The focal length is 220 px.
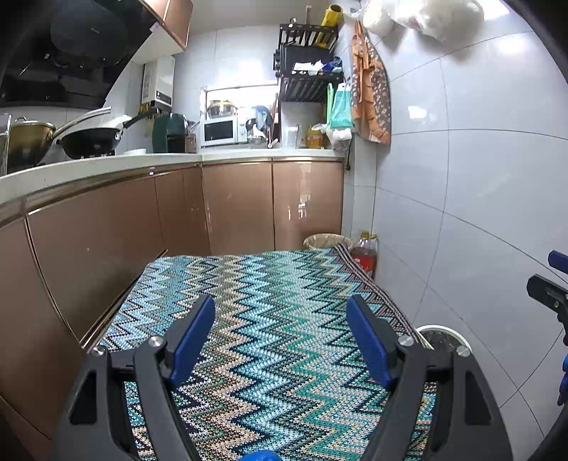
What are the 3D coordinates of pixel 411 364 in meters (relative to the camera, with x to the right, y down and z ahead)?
(0.048, 0.046, 0.060)

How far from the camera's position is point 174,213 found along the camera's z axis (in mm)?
897

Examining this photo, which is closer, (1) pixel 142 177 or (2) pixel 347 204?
(1) pixel 142 177

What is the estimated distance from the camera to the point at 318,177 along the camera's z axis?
1328mm

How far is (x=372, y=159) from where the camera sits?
111.7cm

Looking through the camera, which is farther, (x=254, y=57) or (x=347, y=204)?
(x=254, y=57)

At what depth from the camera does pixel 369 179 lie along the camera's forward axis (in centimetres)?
116.2

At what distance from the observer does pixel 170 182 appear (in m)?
0.85

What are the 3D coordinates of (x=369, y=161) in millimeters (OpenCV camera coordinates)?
(506, -445, 1124)

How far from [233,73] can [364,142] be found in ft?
4.57

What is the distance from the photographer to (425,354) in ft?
0.21

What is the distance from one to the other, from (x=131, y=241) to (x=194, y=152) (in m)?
1.28

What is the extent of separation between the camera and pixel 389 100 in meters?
0.84

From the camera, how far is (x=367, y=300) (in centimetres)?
41.7

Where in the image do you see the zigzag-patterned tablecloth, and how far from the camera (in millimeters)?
(269, 319), 383 millimeters

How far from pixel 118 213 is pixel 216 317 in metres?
0.42

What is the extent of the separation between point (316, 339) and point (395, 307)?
0.18 m

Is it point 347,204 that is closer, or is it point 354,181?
point 354,181
